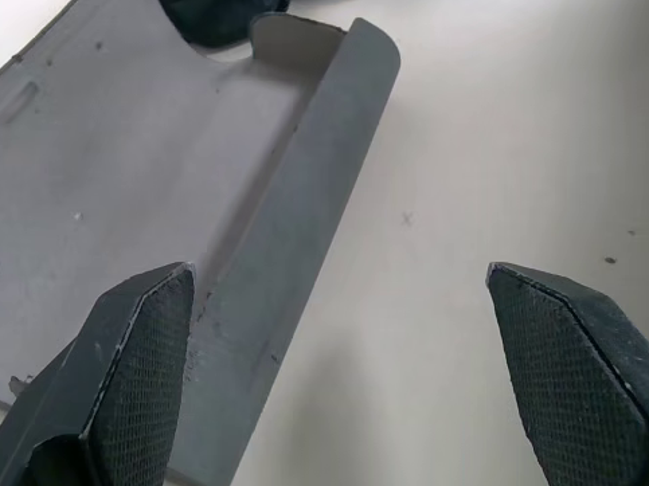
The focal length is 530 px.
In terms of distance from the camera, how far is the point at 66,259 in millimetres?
165

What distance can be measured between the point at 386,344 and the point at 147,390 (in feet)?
0.298

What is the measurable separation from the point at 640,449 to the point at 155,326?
65 millimetres

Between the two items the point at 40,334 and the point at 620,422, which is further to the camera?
the point at 40,334

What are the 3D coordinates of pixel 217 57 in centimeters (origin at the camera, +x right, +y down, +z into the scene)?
(-4.6, -7.9, 22.2)

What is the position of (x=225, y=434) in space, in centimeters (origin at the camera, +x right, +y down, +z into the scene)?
(-2.2, 4.3, 11.7)

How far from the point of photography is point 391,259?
171 millimetres

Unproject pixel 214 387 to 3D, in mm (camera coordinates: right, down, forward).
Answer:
(-24, 32, 116)

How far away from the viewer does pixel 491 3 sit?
0.800 ft

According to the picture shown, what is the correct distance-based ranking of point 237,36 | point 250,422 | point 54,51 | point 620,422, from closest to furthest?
point 620,422 < point 250,422 < point 54,51 < point 237,36

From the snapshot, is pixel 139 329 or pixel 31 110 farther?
pixel 31 110

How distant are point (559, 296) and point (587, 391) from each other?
0.049 ft

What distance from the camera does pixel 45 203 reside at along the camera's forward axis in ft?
0.539

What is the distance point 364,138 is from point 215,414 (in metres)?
0.097

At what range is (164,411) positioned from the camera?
82 mm

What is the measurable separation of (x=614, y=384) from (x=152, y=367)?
6.1cm

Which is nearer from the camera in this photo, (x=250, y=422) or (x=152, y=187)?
(x=250, y=422)

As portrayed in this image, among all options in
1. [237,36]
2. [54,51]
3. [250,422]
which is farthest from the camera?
[237,36]

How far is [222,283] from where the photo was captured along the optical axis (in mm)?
121

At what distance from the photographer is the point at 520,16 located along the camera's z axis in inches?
9.33

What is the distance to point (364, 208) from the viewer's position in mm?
184

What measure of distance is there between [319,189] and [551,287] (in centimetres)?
8.0

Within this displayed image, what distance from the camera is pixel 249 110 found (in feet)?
0.670
